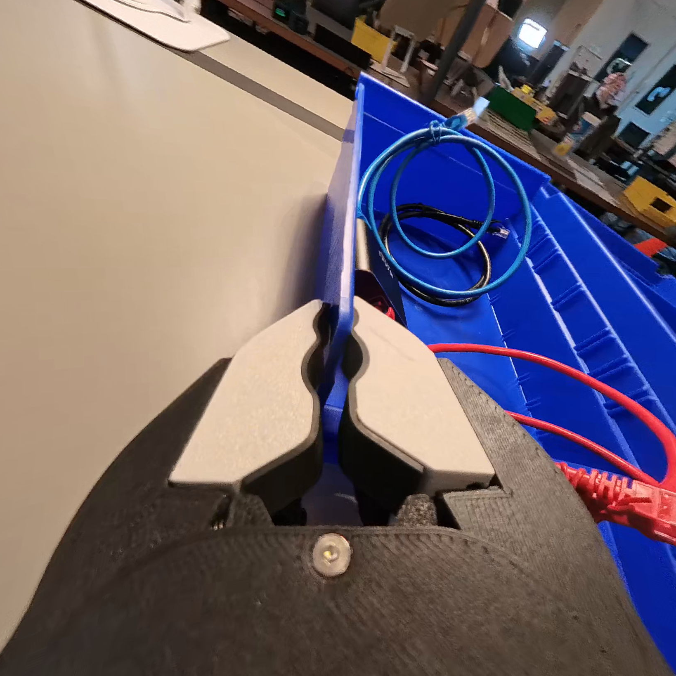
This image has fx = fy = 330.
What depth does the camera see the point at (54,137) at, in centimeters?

roughly 23 centimeters

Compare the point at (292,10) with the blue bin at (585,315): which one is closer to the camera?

the blue bin at (585,315)

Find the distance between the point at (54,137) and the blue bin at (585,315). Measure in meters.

roughly 0.41 meters

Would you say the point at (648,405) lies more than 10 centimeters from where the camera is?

yes

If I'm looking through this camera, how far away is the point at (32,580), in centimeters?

roughly 12 centimeters

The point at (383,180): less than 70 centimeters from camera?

yes

